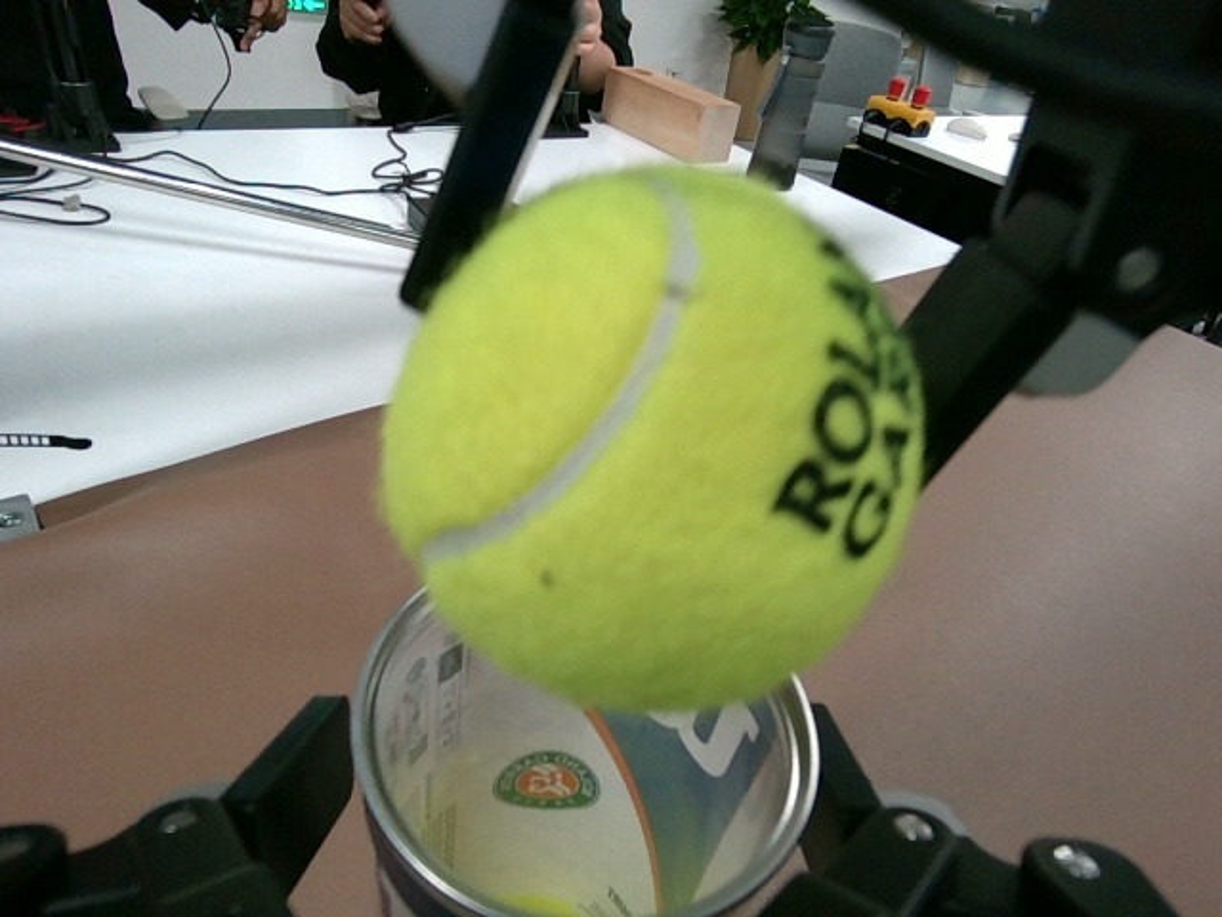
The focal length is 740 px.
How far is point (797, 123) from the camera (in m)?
1.13
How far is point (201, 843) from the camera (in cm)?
10.0
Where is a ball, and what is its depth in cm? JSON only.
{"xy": [650, 428], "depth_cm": 7.9}
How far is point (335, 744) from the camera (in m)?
0.14
